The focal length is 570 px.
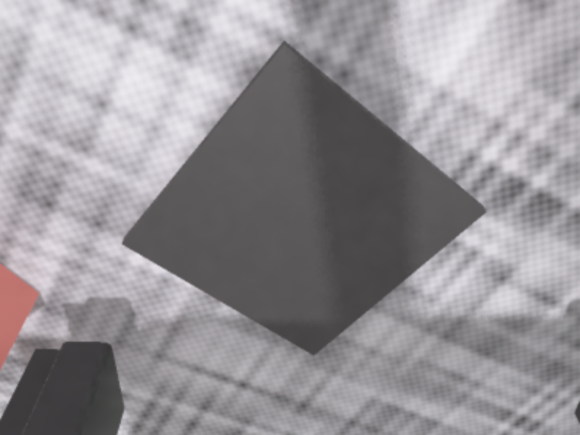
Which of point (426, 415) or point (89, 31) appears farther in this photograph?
point (426, 415)

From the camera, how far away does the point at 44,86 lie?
9.1 centimetres

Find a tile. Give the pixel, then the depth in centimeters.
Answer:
(300, 208), 10.2 centimeters

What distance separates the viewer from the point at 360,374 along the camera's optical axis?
13.0 cm

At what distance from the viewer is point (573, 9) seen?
8.7cm

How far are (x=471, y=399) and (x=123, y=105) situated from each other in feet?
0.337

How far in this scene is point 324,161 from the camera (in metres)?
0.097

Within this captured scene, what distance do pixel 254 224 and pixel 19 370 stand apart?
0.221 ft

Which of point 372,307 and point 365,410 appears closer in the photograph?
point 372,307

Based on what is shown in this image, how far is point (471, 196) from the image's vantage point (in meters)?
0.104

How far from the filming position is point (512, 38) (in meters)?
0.089

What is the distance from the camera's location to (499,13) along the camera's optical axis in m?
0.087

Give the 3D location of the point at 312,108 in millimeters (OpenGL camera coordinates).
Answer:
(4, 17, -92)

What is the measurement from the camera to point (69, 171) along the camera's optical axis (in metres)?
0.100

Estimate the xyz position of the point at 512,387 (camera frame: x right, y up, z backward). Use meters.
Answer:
(0.052, -0.040, -0.134)

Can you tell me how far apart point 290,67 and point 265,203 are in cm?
2.5

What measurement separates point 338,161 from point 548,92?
0.036 meters
